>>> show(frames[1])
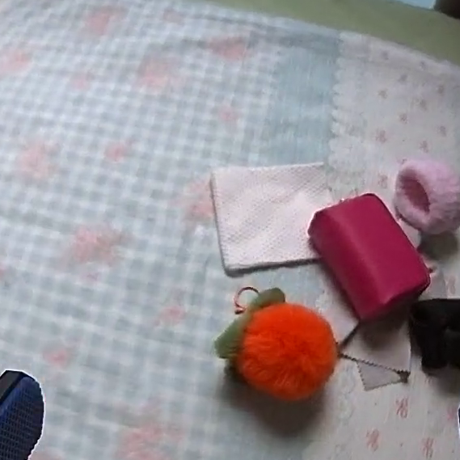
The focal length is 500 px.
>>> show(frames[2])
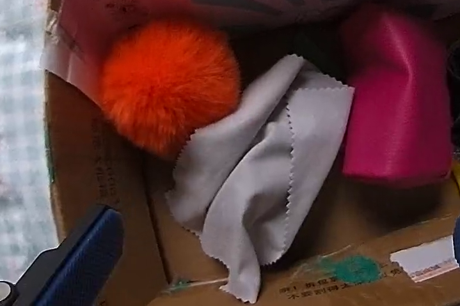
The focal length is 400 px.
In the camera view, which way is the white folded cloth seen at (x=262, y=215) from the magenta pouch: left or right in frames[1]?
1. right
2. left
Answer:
2
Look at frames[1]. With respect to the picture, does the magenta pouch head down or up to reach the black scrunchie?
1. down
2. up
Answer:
1
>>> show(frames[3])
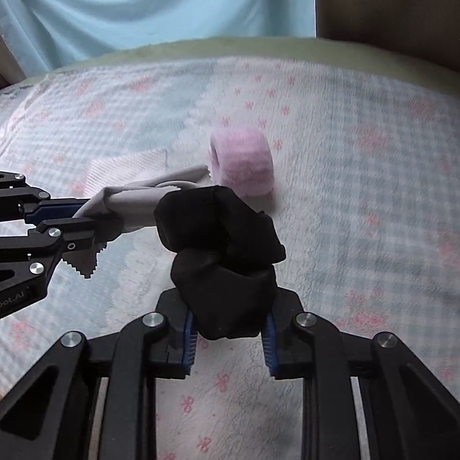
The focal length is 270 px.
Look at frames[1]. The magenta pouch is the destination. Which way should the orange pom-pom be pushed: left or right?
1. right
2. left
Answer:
1
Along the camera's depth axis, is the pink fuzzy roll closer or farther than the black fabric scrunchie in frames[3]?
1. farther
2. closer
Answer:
1
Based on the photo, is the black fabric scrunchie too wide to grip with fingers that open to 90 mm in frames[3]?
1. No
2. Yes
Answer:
1
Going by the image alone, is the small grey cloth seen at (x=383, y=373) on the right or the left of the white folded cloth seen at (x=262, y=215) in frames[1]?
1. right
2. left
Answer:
1
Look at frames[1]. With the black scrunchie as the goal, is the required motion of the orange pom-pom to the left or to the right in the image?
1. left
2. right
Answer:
2
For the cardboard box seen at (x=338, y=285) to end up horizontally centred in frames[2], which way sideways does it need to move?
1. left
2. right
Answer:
1
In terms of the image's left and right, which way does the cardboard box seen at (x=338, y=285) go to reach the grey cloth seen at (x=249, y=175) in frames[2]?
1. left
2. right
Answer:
1
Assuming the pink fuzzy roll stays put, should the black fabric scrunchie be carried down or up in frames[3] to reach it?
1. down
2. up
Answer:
2
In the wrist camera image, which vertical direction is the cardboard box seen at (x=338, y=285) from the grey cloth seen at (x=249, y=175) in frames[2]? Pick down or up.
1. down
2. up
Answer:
1
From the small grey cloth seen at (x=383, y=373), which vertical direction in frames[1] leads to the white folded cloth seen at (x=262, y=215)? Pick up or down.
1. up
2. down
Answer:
1
